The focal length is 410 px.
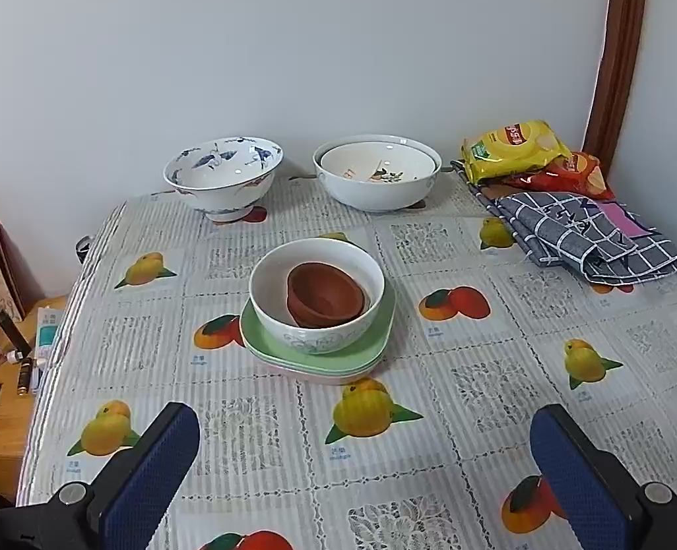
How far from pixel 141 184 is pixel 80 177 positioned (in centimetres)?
12.5

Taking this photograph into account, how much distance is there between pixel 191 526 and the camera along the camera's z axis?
256mm

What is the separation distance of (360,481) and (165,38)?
0.651 meters

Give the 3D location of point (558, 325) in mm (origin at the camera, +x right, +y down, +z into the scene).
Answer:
(253, 57, 417)

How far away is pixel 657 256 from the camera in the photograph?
0.461 meters

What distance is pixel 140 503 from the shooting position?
2.89 inches

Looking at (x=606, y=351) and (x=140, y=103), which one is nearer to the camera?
(x=606, y=351)

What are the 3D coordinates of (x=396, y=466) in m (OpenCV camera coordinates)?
(0.045, 0.154, 0.299)

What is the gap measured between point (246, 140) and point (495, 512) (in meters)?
0.607

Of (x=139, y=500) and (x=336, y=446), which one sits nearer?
(x=139, y=500)

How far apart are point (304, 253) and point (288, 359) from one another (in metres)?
0.107

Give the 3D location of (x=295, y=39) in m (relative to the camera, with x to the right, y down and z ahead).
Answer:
(-0.073, -0.373, 0.565)

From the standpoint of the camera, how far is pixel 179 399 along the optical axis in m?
0.358

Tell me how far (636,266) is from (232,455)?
56.3 cm

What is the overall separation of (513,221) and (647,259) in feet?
0.719

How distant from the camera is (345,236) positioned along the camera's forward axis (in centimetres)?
52.5

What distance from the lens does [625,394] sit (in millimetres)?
333

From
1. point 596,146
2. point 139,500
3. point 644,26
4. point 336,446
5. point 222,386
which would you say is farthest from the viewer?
point 596,146

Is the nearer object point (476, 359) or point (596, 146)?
point (476, 359)

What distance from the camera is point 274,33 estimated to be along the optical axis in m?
0.553

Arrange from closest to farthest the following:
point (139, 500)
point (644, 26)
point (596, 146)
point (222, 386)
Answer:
point (139, 500) → point (222, 386) → point (644, 26) → point (596, 146)

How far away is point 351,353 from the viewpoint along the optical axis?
1.147 ft

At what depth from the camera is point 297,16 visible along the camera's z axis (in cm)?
54.2
